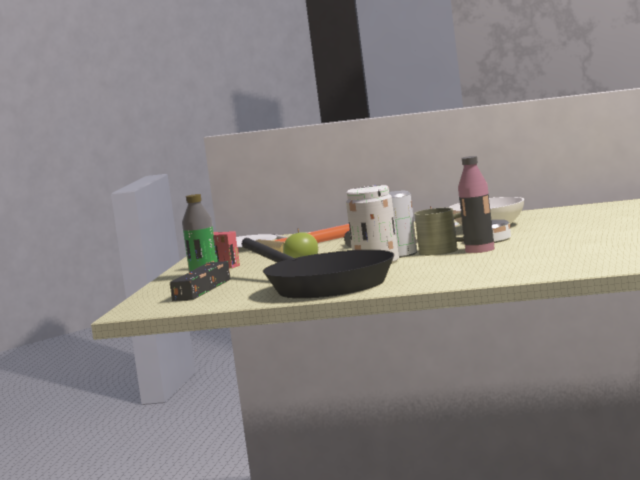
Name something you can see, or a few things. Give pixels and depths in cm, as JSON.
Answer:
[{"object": "jar", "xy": [372, 219], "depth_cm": 346.2}]

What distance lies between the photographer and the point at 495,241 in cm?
357.6

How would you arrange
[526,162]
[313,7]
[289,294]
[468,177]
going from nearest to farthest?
[289,294]
[468,177]
[526,162]
[313,7]

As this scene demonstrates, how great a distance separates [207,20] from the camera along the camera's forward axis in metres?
7.69

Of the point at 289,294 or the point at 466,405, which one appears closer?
the point at 289,294

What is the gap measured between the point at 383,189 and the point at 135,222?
2.39 meters

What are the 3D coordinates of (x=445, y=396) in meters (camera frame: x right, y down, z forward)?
(0.286, 0.356, 4.213)

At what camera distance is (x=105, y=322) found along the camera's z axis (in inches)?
128.69

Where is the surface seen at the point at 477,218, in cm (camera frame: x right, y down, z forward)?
(29.6, -4.0, 347.8)

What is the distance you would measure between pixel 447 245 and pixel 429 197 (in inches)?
24.57

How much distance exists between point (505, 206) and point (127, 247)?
2298 mm

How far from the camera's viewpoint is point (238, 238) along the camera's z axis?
4000 millimetres

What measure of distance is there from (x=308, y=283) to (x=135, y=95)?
4350 mm

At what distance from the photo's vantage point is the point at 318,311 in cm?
319.4

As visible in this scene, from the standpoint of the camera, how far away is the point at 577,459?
4.18 meters

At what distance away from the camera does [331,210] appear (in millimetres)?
4187

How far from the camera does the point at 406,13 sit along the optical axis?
763.7cm

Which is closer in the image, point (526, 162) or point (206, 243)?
point (206, 243)
